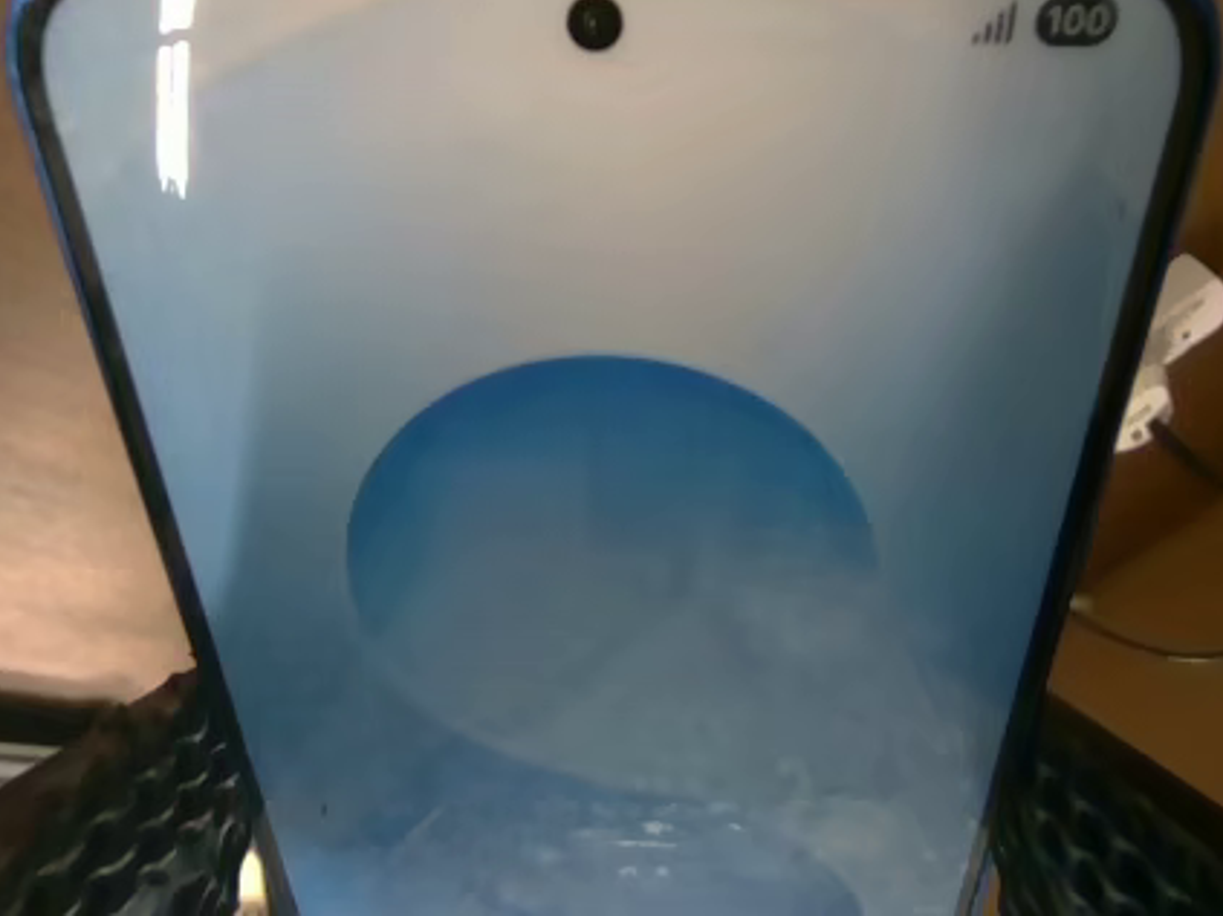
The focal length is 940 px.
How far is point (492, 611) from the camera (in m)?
0.077
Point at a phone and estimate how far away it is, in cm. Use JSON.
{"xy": [620, 238], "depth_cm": 6.2}
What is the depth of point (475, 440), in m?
0.070
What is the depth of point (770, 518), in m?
0.072
